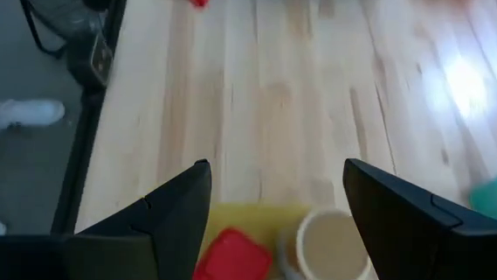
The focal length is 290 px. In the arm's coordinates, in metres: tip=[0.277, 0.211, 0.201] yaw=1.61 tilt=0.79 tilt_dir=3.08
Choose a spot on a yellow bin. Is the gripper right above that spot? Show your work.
Yellow bin: at (258, 212)
Spot straight below the gripper: (248, 224)
Error right in the picture ≈ 0.012 m
Error up in the picture ≈ 0.014 m
Picture right, in the arm's axes = (cos(yaw), sin(yaw)) = (cos(1.61), sin(1.61)) = (-0.039, 0.999)
Picture up, in the arm's axes = (-sin(yaw), cos(yaw)) = (-0.999, -0.039)
Move = error right · picture right + error up · picture up = 0.012 · (-0.039, 0.999) + 0.014 · (-0.999, -0.039) = (-0.014, 0.011) m
Goal = tip + move = (0.277, 0.211) + (-0.014, 0.011) = (0.263, 0.222) m
Distance to move = √((-0.014)² + 0.011²) = 0.018 m
Lined up (within 0.02 m)? 0.018 < 0.02, so yes
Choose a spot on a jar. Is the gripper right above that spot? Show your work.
Jar: at (330, 247)
Spot straight below the gripper: (248, 224)
Error right in the picture ≈ 0.054 m
Error up in the picture ≈ -0.022 m
Picture right, in the arm's axes = (cos(yaw), sin(yaw)) = (cos(1.61), sin(1.61)) = (-0.039, 0.999)
Picture up, in the arm's axes = (-sin(yaw), cos(yaw)) = (-0.999, -0.039)
Move = error right · picture right + error up · picture up = 0.054 · (-0.039, 0.999) + (-0.022) · (-0.999, -0.039) = (0.020, 0.055) m
Goal = tip + move = (0.277, 0.211) + (0.020, 0.055) = (0.297, 0.266) m
Distance to move = √(0.020² + 0.055²) = 0.059 m
Lined up (within 0.02 m)? 0.059 ≥ 0.02, so no
